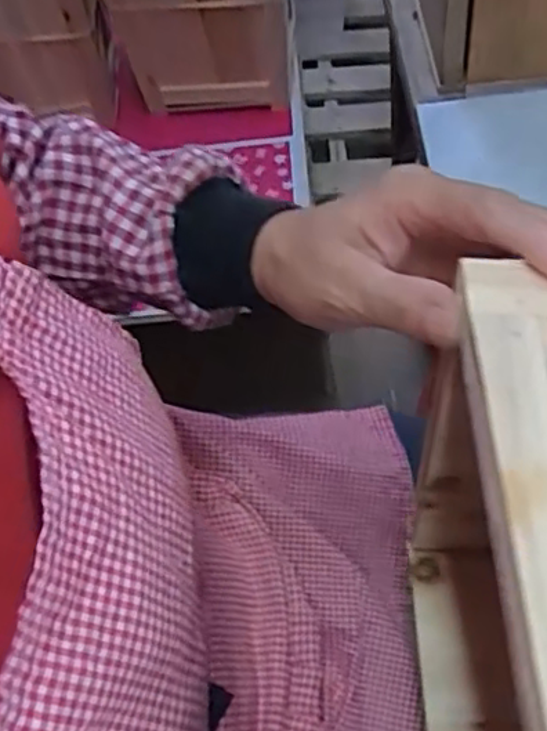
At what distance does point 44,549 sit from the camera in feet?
0.725

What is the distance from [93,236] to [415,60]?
0.472 m

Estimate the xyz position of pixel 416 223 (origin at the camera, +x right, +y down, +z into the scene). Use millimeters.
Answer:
(55, -55, 304)

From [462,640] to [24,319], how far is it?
11.32 inches

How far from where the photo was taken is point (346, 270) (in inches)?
12.22

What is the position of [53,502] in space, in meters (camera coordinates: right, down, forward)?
(-0.061, 0.038, 0.228)

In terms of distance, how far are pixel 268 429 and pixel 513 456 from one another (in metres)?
0.396

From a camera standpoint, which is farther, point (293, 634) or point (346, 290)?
point (293, 634)

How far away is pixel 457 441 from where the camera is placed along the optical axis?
341 mm

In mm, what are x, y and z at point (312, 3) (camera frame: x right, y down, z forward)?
(89, -809, 1752)

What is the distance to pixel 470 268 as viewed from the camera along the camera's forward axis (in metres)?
0.272

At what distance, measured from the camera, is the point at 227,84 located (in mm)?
1107

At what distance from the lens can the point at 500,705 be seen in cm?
40.0

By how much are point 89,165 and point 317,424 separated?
0.310m

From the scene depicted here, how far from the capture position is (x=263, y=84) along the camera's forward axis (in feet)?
3.639

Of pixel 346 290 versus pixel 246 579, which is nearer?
pixel 346 290

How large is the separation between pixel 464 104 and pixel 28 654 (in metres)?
0.615

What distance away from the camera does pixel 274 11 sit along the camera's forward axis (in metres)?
1.024

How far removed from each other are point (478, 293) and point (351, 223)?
7.0 centimetres

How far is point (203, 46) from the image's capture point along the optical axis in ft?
3.497
